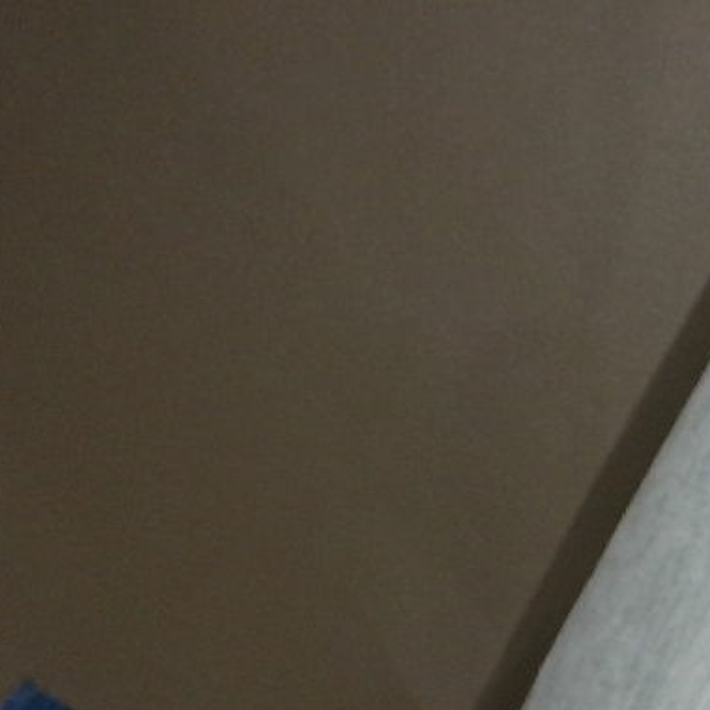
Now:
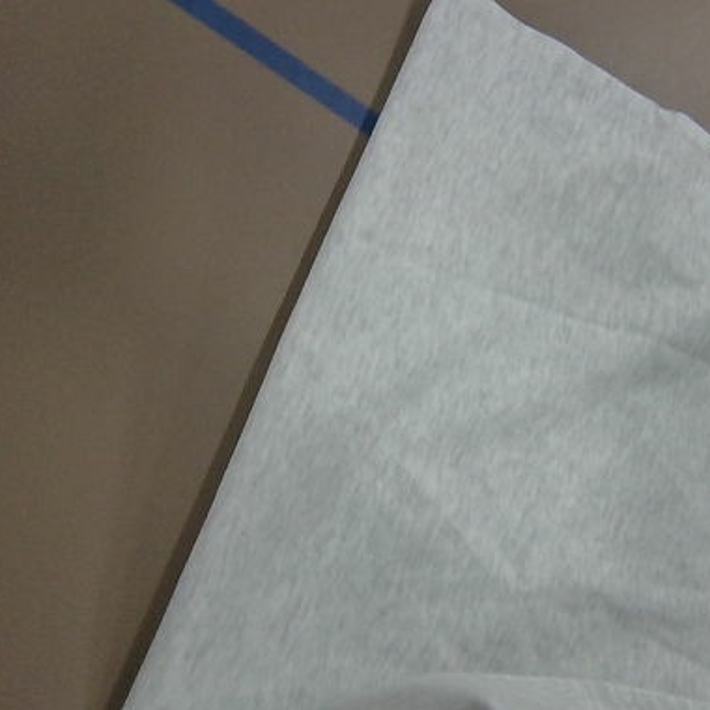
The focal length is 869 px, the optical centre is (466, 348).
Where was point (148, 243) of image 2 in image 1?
out of view
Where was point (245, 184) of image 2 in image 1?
out of view
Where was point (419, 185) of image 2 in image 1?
out of view
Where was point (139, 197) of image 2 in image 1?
out of view
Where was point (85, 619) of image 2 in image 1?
out of view
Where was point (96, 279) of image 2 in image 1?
out of view
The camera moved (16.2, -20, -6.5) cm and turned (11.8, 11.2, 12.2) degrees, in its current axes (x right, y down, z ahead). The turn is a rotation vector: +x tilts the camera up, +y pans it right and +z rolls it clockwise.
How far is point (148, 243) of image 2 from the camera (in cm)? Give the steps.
In image 1: out of view, so can't triangulate
Depth ≈ 30.0 cm
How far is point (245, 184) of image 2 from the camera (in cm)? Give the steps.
In image 1: out of view, so can't triangulate
Depth ≈ 31.6 cm
